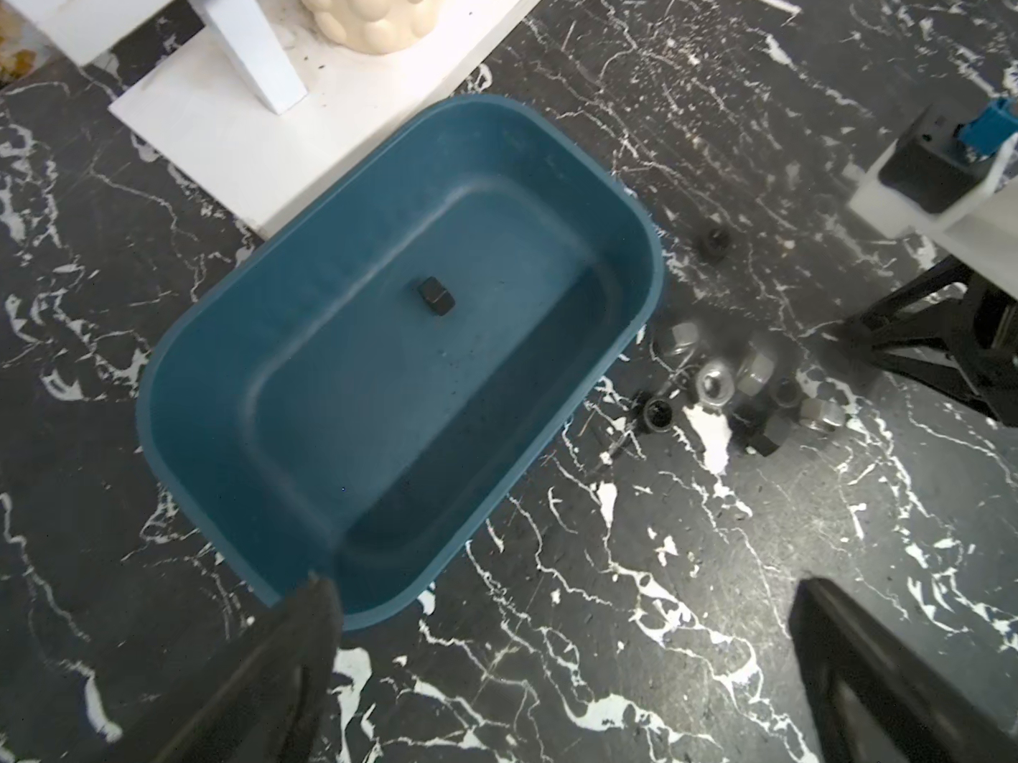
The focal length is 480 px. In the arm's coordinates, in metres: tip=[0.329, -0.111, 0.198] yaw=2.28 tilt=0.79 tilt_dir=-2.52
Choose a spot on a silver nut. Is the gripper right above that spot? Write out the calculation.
Silver nut: pixel (820, 415)
Where the gripper would land: (541, 536)
Offset right in the picture ~ 0.161 m
Offset up in the picture ~ 0.061 m
Picture right, in the arm's axes = (cos(yaw), sin(yaw)) = (cos(2.28), sin(2.28)) = (-0.651, 0.759)
Picture up, in the arm's axes = (-sin(yaw), cos(yaw)) = (-0.759, -0.651)
Move = offset right * picture right + offset up * picture up = 0.161 * (-0.651, 0.759) + 0.061 * (-0.759, -0.651) = (-0.151, 0.082) m
New position = tip + move = (0.329, -0.111) + (-0.151, 0.082) = (0.178, -0.029) m
Distance to move = sqrt((-0.151)**2 + 0.082**2) = 0.172 m
Lined up (within 0.02 m)? 0.172 >= 0.02, so no
